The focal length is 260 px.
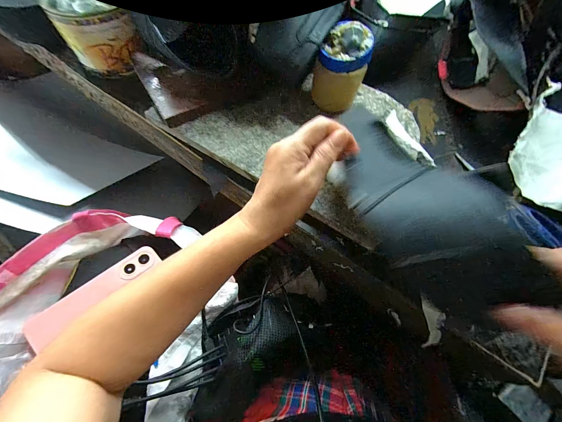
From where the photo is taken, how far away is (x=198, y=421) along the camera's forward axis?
33.3 cm

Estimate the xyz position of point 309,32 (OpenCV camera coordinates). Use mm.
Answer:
(38, -236, 339)

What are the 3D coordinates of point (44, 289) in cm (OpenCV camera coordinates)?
(-36.8, 12.1, 39.8)

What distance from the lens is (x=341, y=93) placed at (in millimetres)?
386

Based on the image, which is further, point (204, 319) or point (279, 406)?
point (204, 319)

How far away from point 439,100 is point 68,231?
65.8 centimetres

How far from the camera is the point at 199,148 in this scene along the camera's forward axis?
0.39m

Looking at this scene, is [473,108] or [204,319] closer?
[204,319]

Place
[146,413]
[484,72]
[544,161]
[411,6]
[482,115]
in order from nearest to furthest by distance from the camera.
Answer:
[146,413], [544,161], [482,115], [484,72], [411,6]

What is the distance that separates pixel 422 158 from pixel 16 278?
1.992ft

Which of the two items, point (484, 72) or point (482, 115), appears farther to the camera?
point (484, 72)

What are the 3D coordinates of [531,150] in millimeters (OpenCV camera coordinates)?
(361, -87, 368)

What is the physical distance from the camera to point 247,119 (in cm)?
41.2

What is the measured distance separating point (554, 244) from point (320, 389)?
0.36m

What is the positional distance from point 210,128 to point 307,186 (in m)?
0.25

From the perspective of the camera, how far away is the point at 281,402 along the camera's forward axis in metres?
0.33

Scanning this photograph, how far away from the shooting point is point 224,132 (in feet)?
1.30

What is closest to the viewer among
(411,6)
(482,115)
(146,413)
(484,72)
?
(146,413)

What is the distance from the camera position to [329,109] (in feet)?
1.34

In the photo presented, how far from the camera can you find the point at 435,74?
518 mm

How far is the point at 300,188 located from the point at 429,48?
1.601 ft

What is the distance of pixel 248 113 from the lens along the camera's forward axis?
1.368 feet

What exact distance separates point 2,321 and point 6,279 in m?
0.06
